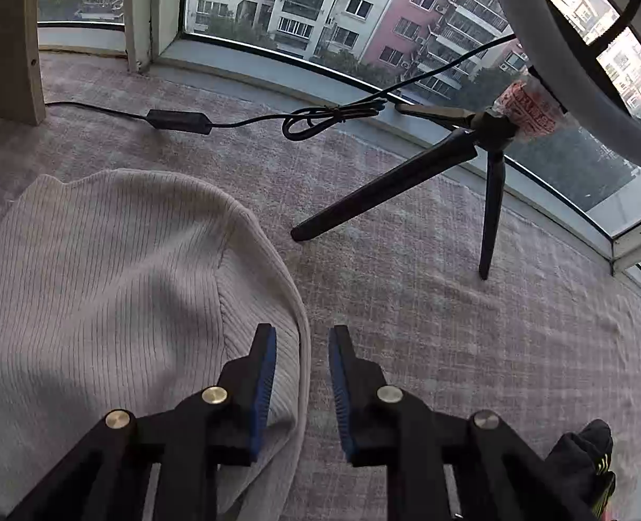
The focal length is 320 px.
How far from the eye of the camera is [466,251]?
0.336 m

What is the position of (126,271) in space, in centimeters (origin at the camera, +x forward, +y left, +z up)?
(21.4, 14.7, -1.0)

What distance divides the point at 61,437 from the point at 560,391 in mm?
527

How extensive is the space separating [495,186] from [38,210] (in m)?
0.388

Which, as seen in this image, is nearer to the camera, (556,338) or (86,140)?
(86,140)

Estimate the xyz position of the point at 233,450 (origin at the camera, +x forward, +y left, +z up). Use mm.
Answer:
(65, 20, -45)

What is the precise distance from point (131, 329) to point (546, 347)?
44.7 centimetres

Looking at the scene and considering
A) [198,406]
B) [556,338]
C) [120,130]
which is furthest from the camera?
[556,338]

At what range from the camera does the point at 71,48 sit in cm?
24.5

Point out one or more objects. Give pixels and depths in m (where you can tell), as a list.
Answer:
- ring light (563, 72)
- small black tripod (494, 182): 0.228 m

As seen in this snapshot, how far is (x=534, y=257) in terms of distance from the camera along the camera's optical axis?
0.383 meters

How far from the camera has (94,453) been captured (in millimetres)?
50

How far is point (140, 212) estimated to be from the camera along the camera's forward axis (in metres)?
0.233

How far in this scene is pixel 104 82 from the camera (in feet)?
0.855

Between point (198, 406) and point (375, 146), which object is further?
point (375, 146)

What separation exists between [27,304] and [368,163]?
351mm

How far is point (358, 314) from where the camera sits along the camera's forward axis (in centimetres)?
26.6

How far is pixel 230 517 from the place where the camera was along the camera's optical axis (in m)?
0.169
